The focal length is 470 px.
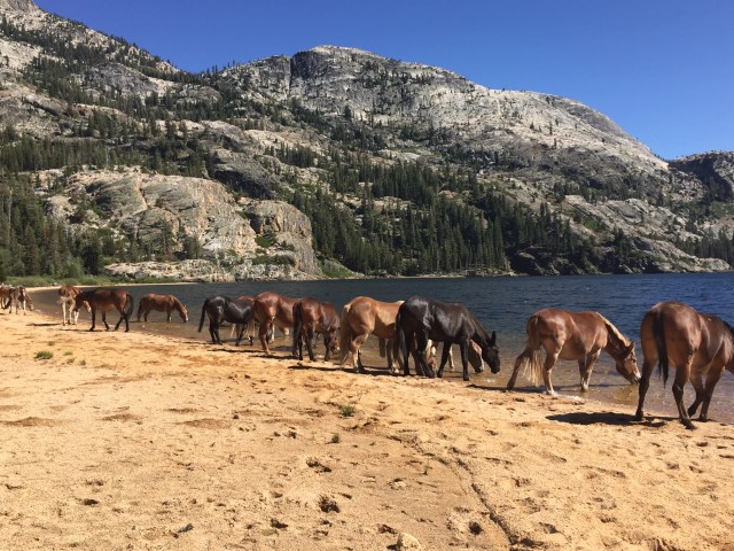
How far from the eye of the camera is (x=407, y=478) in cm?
659

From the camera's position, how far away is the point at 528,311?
4553 centimetres

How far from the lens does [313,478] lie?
255 inches

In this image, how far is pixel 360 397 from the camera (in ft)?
39.3

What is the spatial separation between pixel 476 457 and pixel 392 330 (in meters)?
10.4

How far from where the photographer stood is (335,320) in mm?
19621

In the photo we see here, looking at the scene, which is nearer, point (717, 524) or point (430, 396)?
point (717, 524)

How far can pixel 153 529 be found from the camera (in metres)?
4.86

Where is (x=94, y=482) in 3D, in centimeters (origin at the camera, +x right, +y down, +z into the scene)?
(-353, 269, 609)

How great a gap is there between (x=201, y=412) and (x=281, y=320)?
429 inches

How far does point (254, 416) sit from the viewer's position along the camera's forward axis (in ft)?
32.1

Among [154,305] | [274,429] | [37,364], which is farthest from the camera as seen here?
[154,305]

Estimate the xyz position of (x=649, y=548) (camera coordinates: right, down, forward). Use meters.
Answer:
(2.92, 2.82, 4.79)

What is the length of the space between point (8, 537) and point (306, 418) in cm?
563

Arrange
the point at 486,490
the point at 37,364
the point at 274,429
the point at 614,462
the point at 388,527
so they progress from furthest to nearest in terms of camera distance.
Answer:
the point at 37,364 > the point at 274,429 > the point at 614,462 > the point at 486,490 > the point at 388,527

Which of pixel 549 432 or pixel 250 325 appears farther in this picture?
pixel 250 325

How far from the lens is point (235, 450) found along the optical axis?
7.54 metres

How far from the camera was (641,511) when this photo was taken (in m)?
5.58

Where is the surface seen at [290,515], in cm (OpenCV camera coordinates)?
(-87, 274, 533)

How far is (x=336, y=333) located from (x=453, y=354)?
5697 millimetres

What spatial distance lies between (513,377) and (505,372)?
398 centimetres

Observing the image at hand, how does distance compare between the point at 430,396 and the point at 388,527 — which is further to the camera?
the point at 430,396

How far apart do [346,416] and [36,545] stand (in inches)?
246
